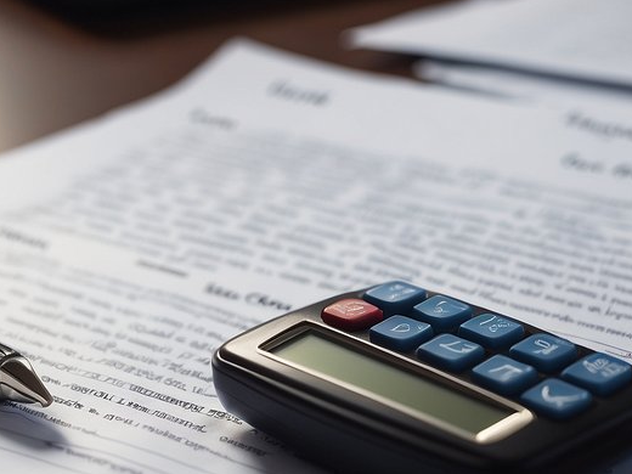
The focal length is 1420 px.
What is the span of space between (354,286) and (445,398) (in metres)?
0.14

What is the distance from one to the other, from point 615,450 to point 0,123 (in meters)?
0.43

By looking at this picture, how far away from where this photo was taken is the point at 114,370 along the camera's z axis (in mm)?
484

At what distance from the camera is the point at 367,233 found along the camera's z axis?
0.61m

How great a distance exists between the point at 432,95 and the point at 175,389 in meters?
0.35

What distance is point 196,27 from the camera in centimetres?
90

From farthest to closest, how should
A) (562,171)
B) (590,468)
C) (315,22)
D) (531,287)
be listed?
(315,22)
(562,171)
(531,287)
(590,468)

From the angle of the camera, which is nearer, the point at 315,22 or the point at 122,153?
the point at 122,153

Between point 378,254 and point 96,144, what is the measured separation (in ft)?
0.61

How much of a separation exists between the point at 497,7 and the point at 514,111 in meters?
0.20

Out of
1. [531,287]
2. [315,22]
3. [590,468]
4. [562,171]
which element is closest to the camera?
[590,468]

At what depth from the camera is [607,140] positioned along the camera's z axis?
28.5 inches

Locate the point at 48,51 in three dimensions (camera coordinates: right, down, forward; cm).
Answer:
(-16, -11, 85)

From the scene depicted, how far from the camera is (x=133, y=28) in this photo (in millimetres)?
894

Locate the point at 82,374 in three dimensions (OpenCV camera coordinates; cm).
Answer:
(-8, 5, 48)

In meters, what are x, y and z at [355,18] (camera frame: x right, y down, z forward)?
(0.02, -0.14, 0.94)

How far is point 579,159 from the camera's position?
70 cm

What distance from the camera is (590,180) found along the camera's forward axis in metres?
0.67

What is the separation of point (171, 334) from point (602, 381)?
161 millimetres

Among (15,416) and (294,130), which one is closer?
(15,416)

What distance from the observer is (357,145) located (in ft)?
2.35

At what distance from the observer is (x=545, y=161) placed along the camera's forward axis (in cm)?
70

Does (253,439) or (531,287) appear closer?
(253,439)
